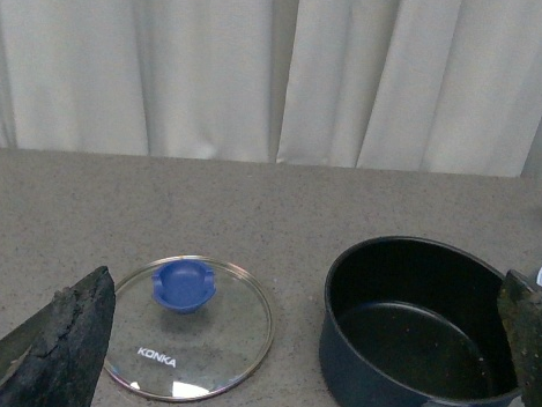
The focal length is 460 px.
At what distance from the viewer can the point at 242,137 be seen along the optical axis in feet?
2.255

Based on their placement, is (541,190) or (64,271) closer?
(64,271)

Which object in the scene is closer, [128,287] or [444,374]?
[444,374]

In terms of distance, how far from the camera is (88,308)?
0.272 ft

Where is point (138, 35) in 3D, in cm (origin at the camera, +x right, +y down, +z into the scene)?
(-17.9, -22.6, 61.2)

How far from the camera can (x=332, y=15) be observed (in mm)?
578

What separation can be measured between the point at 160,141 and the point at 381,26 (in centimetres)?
36.0

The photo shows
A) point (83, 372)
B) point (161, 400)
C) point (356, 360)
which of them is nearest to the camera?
point (83, 372)

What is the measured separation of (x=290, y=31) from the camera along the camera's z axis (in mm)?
608

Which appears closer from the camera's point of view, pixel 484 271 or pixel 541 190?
pixel 484 271

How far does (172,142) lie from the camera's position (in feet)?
2.318

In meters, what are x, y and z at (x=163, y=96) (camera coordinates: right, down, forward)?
(-0.156, -0.155, 0.665)

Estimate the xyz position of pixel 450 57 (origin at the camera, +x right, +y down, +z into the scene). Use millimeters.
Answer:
(246, -201, 635)

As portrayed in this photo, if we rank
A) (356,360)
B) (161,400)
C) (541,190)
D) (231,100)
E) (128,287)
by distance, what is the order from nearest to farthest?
1. (356,360)
2. (161,400)
3. (128,287)
4. (231,100)
5. (541,190)

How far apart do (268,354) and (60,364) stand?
36.4 cm

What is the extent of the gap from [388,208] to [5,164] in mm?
553

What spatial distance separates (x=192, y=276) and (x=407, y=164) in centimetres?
43.0

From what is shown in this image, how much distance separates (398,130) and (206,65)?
11.49 inches

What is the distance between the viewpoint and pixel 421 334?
1.458 ft

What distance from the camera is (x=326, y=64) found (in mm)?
615

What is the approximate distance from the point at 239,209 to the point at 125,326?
8.93 inches

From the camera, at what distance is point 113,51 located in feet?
2.017

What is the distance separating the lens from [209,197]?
24.64 inches
